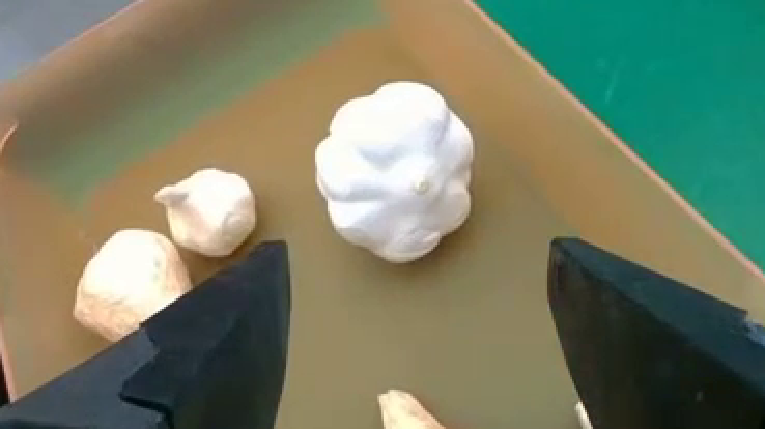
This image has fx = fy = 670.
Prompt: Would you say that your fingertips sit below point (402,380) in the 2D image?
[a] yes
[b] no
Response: [b]

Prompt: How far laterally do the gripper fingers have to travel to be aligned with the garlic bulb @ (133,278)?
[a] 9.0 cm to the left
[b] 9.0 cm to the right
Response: [a]

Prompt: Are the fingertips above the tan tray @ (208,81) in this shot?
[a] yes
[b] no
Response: [b]

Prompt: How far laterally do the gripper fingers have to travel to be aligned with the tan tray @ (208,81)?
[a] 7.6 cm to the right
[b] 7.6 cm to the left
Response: [b]

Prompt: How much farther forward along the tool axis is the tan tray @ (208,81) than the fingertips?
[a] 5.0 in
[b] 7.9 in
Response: [b]

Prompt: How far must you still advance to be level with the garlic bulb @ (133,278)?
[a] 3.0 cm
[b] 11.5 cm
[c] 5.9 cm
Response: [b]

